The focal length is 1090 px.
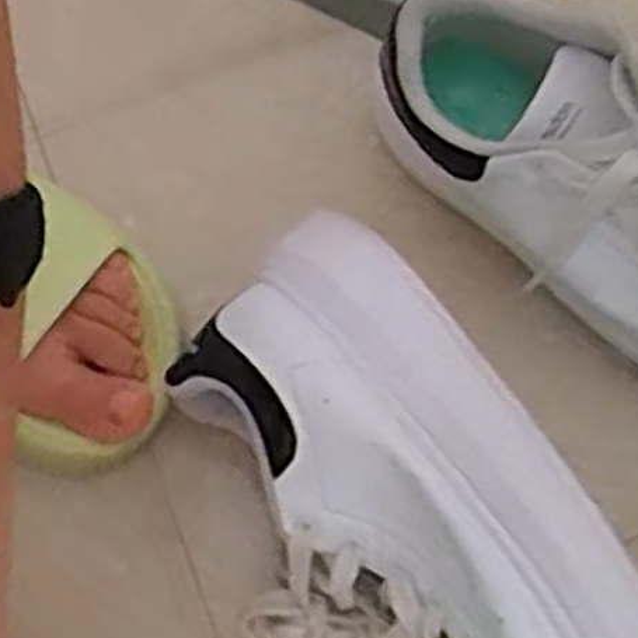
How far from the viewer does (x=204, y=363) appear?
459 millimetres

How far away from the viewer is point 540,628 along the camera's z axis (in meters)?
0.390

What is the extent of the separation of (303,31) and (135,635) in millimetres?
325

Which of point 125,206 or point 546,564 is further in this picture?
point 125,206

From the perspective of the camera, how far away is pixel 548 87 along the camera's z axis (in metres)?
0.504

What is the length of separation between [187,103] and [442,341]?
0.781 ft

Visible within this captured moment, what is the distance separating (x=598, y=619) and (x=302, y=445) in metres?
0.118

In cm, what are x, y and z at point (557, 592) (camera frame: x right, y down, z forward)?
(7.8, 9.0, 38.9)

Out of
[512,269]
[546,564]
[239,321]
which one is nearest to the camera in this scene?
[546,564]

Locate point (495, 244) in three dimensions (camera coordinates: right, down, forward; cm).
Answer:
(8.5, -3.7, 54.0)

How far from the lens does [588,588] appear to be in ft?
1.262

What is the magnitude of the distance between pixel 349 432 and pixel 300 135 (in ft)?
0.682

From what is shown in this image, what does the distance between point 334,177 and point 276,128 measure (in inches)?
1.69

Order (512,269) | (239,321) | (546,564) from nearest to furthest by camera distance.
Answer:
1. (546,564)
2. (239,321)
3. (512,269)

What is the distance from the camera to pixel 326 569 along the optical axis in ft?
1.479

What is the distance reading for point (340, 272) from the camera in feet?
1.480

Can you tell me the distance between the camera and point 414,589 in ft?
1.388

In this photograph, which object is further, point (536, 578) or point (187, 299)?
point (187, 299)

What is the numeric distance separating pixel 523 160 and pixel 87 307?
0.200 meters

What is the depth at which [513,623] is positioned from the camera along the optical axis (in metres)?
0.393

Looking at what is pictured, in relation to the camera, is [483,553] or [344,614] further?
[344,614]

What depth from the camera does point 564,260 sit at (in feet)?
1.555

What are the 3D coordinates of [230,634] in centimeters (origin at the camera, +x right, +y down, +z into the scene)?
(-3.8, 13.1, 47.4)
